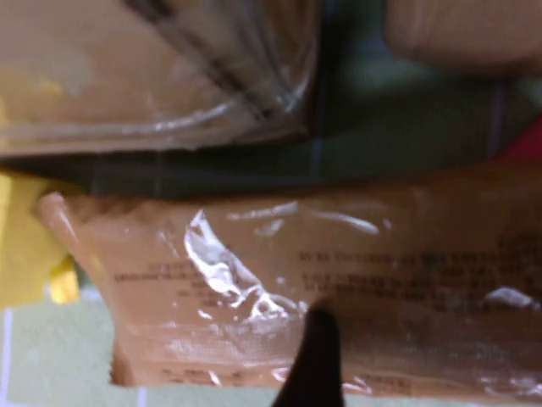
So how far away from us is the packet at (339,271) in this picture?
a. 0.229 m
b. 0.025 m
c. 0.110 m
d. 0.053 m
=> c. 0.110 m
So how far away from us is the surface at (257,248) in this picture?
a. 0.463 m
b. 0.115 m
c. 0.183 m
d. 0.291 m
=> b. 0.115 m
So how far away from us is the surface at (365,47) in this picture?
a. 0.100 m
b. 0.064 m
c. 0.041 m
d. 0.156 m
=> d. 0.156 m
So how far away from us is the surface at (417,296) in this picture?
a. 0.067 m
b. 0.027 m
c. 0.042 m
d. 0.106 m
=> d. 0.106 m
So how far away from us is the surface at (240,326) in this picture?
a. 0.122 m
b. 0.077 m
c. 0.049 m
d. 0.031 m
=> a. 0.122 m
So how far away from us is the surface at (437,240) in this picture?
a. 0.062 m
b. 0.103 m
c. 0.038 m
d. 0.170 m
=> b. 0.103 m
